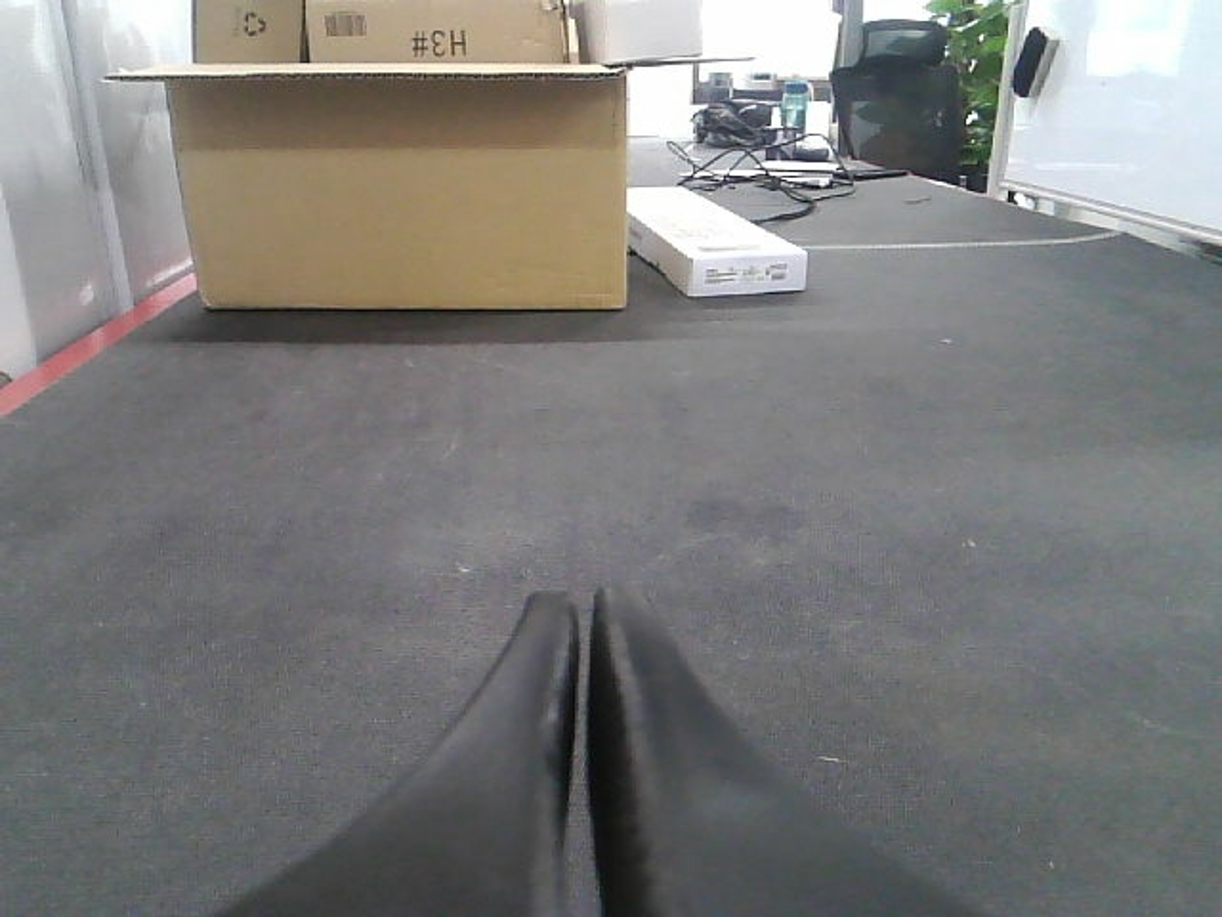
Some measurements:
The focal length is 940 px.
Query: From end to end, how long is the cardboard box at (375, 186)?
Result: ~17.4 in
Query: the depth at the cardboard box at (375, 186)?
Result: ~37.2 in
